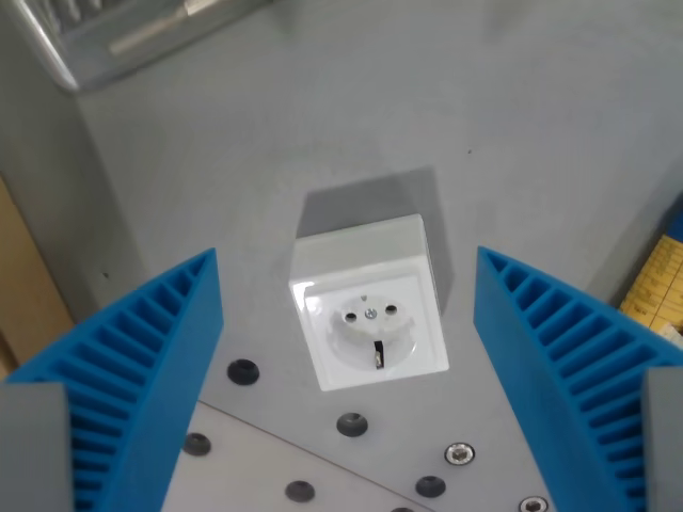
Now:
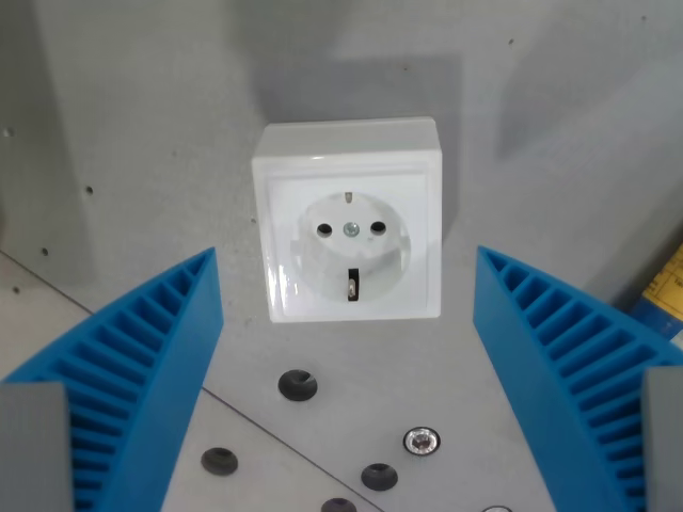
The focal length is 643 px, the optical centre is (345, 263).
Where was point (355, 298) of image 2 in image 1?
[382, 365]
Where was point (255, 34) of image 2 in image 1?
[274, 178]
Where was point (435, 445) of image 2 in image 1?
[472, 455]
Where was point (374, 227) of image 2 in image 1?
[388, 309]
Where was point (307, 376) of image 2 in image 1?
[358, 415]
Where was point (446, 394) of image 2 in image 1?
[472, 414]
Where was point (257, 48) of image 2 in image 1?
[278, 187]
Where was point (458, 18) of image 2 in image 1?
[425, 141]
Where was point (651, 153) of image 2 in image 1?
[598, 211]
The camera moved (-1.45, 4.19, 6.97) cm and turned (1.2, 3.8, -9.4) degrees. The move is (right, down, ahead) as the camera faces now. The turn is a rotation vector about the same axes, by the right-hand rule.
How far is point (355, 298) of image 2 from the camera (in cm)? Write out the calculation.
In image 1: (382, 365)
Lens distortion: small
Corrected for the turn = (382, 365) rotated by (-1.2, -3.8, 9.4) degrees = (321, 380)
Shift in y = 380 - 298 = 82 px
Pixels from centre = 380 - 263 = 117 px
Depth = (focal length × move down - pixels from centre × move ahead) / shift = (643 × 4.19 - 117 × 6.97) / 82 = (2694.17 - 815.49) / 82 = 1878.68 / 82 = 22.9 cm
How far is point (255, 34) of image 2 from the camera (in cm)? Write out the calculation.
In image 1: (274, 178)
Lens distortion: small
Corrected for the turn = (274, 178) rotated by (-1.2, -3.8, 9.4) degrees = (245, 177)
Shift in y = 177 - 34 = 143 px
Pixels from centre = 177 - 263 = -86 px
Depth = (focal length × move down - pixels from centre × move ahead) / shift = (643 × 4.19 - (-86) × 6.97) / 143 = (2694.17 - (-599.42)) / 143 = 3293.59 / 143 = 23.0 cm
